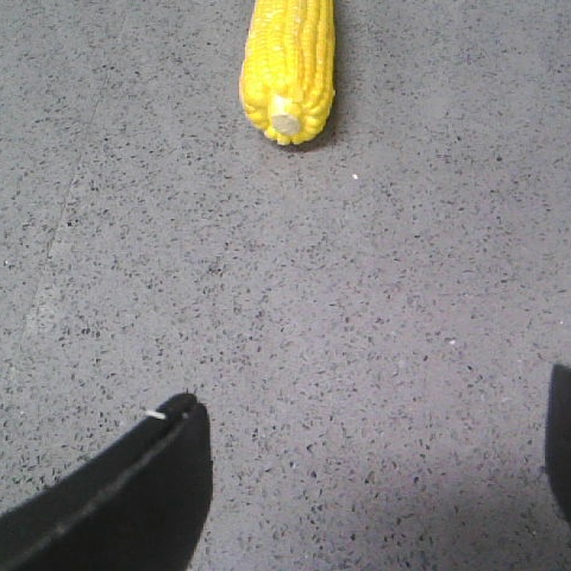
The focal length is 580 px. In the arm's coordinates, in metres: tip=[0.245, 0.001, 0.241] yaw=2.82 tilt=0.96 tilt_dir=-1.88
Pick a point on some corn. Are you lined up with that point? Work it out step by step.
Corn: pixel (288, 69)
Going straight down, the gripper lands at: (390, 551)
Offset right in the picture ≈ -0.047 m
Offset up in the picture ≈ 0.221 m
Picture right, in the arm's axes = (cos(yaw), sin(yaw)) = (cos(2.82), sin(2.82)) = (-0.949, 0.316)
Picture up, in the arm's axes = (-sin(yaw), cos(yaw)) = (-0.316, -0.949)
Move = offset right × picture right + offset up × picture up = -0.047 × (-0.949, 0.316) + 0.221 × (-0.316, -0.949) = (-0.025, -0.225) m
Goal = tip + move = (0.245, 0.001) + (-0.025, -0.225) = (0.220, -0.224) m
Distance to move = √((-0.025)² + (-0.225)²) = 0.226 m
Lined up (within 0.02 m)? 0.226 ≥ 0.02, so no
